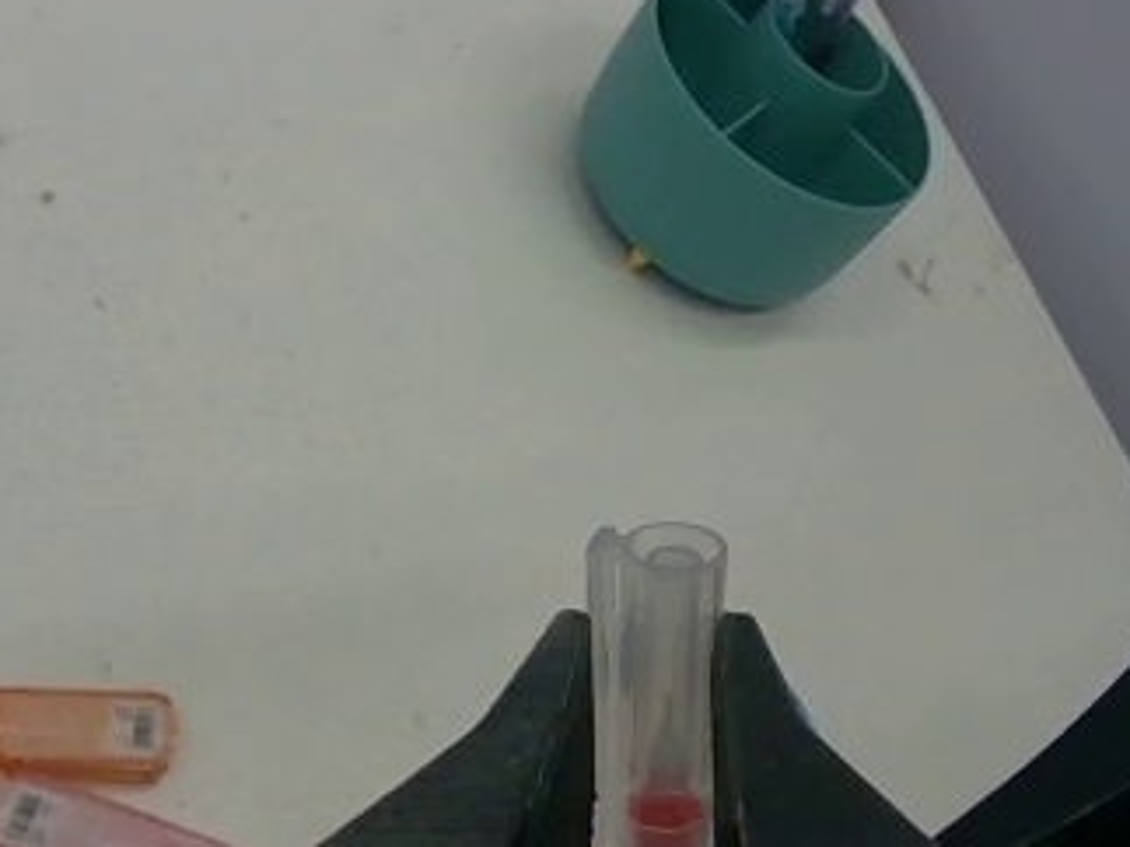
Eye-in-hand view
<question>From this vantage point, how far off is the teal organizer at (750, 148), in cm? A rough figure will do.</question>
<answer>60cm</answer>
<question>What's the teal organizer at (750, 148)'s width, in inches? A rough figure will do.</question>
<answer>5in</answer>
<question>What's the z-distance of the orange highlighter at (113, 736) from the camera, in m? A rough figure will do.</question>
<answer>0.40m</answer>
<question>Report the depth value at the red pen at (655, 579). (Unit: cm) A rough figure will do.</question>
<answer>14cm</answer>
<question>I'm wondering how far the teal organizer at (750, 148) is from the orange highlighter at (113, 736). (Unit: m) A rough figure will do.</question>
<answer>0.36m</answer>
